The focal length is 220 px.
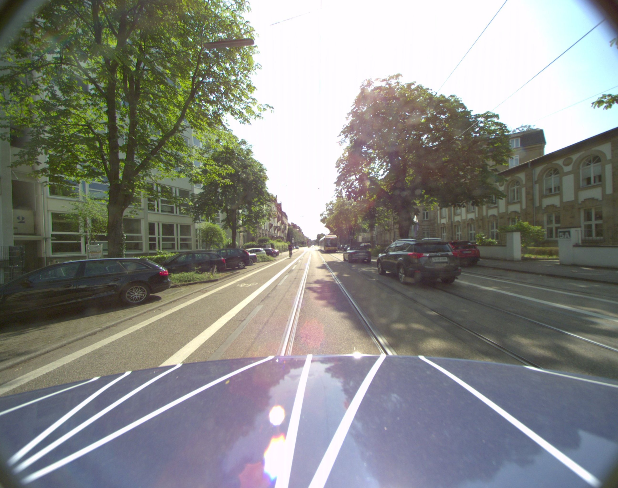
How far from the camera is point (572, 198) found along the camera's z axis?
15858mm

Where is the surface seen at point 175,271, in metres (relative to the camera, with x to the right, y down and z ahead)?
(-6.97, 1.27, 11.21)

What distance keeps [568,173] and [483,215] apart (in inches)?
327

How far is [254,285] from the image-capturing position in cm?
964

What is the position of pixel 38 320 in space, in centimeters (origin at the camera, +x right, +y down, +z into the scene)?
(-624, 170, 498)

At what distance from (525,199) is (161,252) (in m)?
32.4

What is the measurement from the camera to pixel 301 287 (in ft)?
28.7

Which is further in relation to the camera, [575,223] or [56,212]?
[575,223]

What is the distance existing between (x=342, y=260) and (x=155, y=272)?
16963 mm

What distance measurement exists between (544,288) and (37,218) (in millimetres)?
26198

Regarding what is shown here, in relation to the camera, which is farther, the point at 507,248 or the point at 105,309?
the point at 507,248

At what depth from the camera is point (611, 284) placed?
7335 millimetres

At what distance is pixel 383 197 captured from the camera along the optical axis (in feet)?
73.6

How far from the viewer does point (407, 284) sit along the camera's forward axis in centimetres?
751

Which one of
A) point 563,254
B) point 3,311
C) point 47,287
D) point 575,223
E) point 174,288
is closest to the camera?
point 3,311

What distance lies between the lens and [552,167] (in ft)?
56.0

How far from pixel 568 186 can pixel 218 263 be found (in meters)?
25.3

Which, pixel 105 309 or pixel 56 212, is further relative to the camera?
pixel 56 212

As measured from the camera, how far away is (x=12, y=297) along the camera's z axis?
4.77 meters

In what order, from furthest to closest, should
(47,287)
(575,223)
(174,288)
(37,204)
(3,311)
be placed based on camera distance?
(575,223) > (37,204) > (174,288) > (47,287) > (3,311)

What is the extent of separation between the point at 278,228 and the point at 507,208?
2607 inches

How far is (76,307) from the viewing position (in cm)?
538

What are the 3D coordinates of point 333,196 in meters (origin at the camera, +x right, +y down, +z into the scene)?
(2.87, -6.15, 26.83)
